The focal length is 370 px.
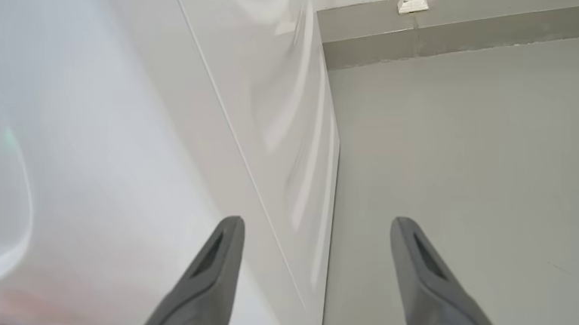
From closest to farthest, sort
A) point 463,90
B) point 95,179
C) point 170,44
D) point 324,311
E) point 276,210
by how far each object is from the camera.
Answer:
point 170,44 → point 95,179 → point 276,210 → point 324,311 → point 463,90

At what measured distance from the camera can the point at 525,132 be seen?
672 millimetres

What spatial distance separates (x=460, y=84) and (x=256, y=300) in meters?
0.76

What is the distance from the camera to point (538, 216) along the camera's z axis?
1.709 ft

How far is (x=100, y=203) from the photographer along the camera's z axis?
0.22 metres

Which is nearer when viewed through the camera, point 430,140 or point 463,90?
point 430,140

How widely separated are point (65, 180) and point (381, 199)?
0.50 metres

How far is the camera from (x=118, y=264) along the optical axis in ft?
0.86

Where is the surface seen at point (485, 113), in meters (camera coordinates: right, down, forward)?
(0.397, -0.099, 0.743)

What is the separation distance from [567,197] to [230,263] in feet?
2.04

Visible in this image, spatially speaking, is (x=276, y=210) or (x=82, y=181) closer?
(x=82, y=181)

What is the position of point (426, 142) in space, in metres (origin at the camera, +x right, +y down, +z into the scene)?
(0.264, -0.037, 0.713)

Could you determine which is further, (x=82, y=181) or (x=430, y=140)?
(x=430, y=140)

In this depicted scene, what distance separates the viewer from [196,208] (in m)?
0.22

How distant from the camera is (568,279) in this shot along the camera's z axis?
1.429 feet

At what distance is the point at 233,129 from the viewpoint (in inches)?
9.60

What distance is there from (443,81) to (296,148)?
62.1 centimetres

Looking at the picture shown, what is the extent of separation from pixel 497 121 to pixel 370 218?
0.35m

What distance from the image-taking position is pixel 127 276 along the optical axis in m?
0.27

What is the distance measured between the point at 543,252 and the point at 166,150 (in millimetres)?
512

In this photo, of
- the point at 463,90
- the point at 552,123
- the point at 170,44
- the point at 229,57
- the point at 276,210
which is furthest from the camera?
the point at 463,90

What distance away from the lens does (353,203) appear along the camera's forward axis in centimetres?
62.7

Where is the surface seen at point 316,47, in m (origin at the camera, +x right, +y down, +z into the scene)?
(0.042, -0.175, 0.585)
